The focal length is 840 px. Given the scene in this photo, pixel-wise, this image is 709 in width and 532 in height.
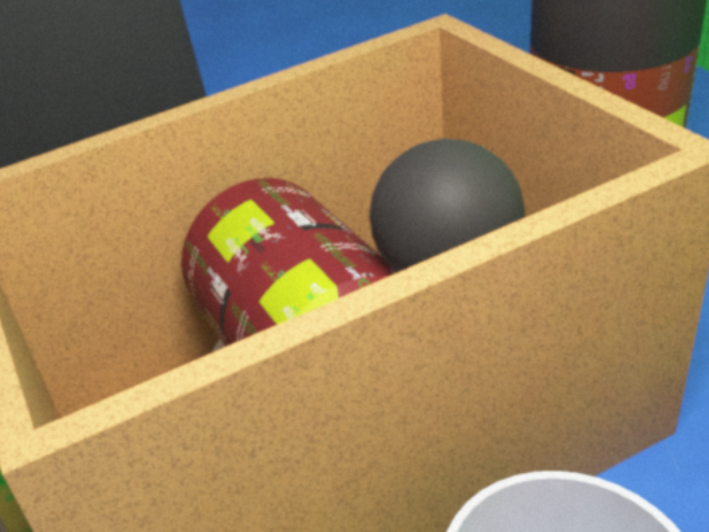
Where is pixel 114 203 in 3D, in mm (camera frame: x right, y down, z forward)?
(-126, -33, 435)

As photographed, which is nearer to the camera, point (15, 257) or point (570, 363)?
point (570, 363)

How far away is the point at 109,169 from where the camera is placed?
423 millimetres

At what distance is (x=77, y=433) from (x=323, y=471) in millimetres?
105

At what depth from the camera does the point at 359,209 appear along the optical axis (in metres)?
0.523

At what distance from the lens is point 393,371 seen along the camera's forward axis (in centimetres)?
32.0

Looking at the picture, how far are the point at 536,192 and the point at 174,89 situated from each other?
0.398 meters

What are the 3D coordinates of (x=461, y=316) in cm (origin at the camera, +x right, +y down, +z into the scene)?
(4.0, 1.9, 32.3)

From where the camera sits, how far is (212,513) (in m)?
0.311

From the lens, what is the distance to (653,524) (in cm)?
32.9

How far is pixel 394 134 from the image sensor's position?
19.93 inches

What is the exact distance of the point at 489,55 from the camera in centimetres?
45.1

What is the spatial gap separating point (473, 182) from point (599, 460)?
17.4cm

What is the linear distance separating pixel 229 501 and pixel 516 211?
0.164m

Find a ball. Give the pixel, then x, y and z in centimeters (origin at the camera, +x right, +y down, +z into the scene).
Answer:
[441, 201], at (3.5, -2.6, 34.3)

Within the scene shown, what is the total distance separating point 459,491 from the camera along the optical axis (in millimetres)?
386
